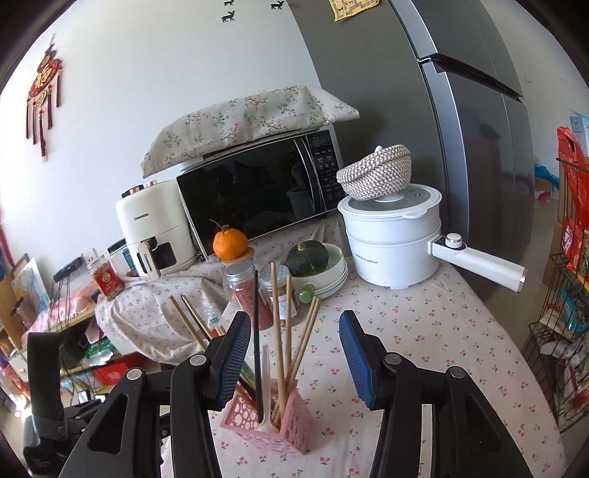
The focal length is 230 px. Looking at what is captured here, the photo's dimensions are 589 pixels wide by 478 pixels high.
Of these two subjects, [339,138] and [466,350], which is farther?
[339,138]

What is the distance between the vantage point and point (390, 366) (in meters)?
0.071

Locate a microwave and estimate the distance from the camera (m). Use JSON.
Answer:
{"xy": [258, 191], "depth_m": 0.584}

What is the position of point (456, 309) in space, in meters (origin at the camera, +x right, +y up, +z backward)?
(0.306, -0.098, -0.346)

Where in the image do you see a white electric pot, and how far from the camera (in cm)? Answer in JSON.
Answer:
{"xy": [390, 235], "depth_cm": 39.2}

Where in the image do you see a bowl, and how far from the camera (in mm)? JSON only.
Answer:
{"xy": [335, 268], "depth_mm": 475}

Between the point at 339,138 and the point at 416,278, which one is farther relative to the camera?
the point at 339,138

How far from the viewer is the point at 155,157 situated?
424 millimetres

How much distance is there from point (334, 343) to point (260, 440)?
0.736 feet

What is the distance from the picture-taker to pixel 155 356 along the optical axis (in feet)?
1.999

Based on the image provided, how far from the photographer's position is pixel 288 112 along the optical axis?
0.507 m

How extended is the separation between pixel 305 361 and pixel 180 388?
33.9 cm

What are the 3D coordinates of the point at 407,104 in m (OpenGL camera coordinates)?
(0.298, 0.415, -0.451)

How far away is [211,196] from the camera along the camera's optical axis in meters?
0.548

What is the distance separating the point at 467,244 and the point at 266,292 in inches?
20.28

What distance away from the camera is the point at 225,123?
47.4 centimetres

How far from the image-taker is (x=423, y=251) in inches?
15.63

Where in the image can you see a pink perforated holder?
(280, 428)

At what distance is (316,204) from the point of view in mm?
639

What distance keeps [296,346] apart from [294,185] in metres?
0.419

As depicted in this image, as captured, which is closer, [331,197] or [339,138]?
[331,197]

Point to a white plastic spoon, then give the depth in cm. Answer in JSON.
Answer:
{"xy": [266, 390], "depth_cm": 22.6}
